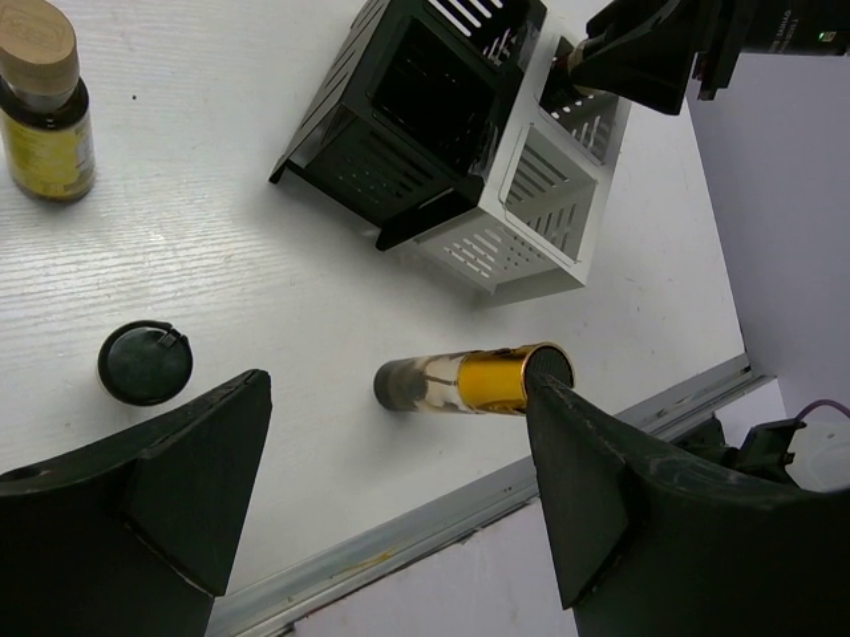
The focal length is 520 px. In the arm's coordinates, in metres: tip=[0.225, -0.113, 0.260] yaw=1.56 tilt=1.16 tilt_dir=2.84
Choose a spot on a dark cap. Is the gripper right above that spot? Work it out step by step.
Dark cap: pixel (146, 357)
Going straight down, the gripper lands at: (206, 405)
Gap right in the image ≈ -0.050 m
Gap up in the image ≈ 0.018 m
Image right, in the arm's axes = (cos(yaw), sin(yaw)) = (cos(1.56), sin(1.56)) = (0.011, 1.000)
Image up, in the arm's axes = (-sin(yaw), cos(yaw)) = (-1.000, 0.011)
Move = gap right × image right + gap up × image up = -0.050 × (0.011, 1.000) + 0.018 × (-1.000, 0.011) = (-0.019, -0.050) m
Target = tip + move = (0.225, -0.113) + (-0.019, -0.050) = (0.206, -0.163) m
Distance to move = √((-0.019)² + (-0.050)²) = 0.053 m
Lined up (within 0.02 m)? 0.053 ≥ 0.02, so no
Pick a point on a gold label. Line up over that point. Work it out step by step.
Gold label: pixel (51, 162)
Going straight down, the gripper lands at: (206, 405)
Gap right in the image ≈ -0.101 m
Gap up in the image ≈ 0.121 m
Image right, in the arm's axes = (cos(yaw), sin(yaw)) = (cos(1.56), sin(1.56)) = (0.011, 1.000)
Image up, in the arm's axes = (-sin(yaw), cos(yaw)) = (-1.000, 0.011)
Move = gap right × image right + gap up × image up = -0.101 × (0.011, 1.000) + 0.121 × (-1.000, 0.011) = (-0.122, -0.100) m
Target = tip + move = (0.225, -0.113) + (-0.122, -0.100) = (0.103, -0.213) m
Distance to move = √((-0.122)² + (-0.100)²) = 0.158 m
Lined up already (within 0.02 m)? 0.158 ≥ 0.02, so no
